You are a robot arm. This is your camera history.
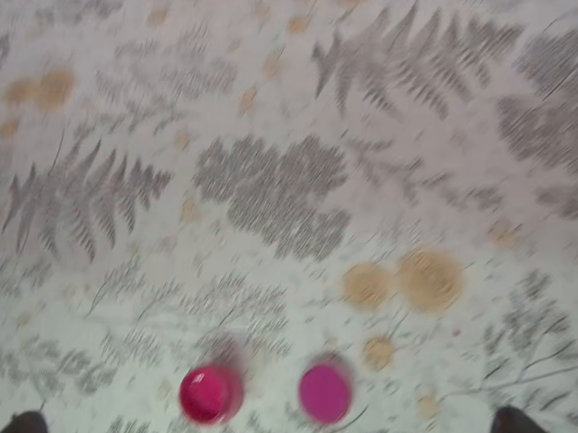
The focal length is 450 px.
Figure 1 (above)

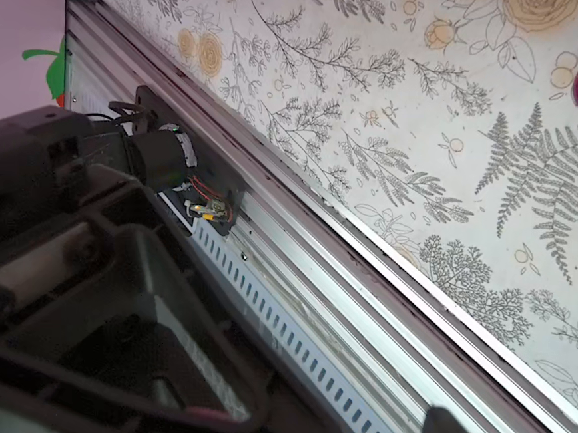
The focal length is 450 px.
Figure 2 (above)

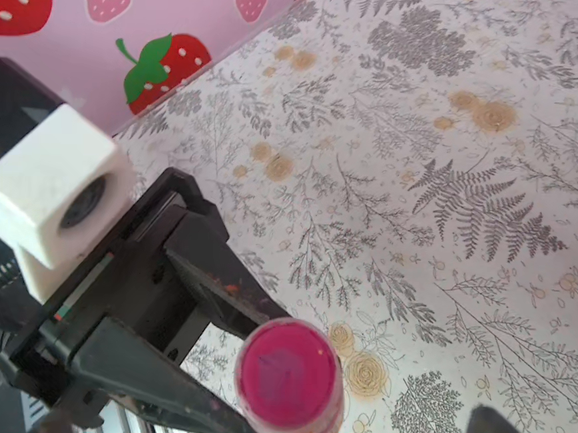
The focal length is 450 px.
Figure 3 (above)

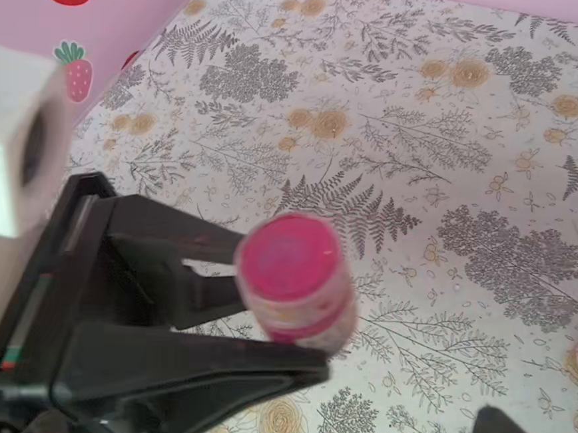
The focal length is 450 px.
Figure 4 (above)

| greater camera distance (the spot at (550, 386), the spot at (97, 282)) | spot at (550, 386) |
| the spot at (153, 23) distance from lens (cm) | 78.6 |
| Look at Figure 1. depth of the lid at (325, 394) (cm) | 28.4 |
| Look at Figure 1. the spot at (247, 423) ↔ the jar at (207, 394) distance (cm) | 3.0 |
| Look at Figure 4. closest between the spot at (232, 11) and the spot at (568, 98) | spot at (568, 98) |
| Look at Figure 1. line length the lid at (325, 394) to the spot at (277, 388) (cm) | 3.1 |
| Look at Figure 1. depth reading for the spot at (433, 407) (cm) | 27.7 |
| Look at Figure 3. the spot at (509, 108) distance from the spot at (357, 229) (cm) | 22.6 |
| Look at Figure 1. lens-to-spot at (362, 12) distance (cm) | 36.8 |
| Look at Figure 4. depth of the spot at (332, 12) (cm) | 64.8 |
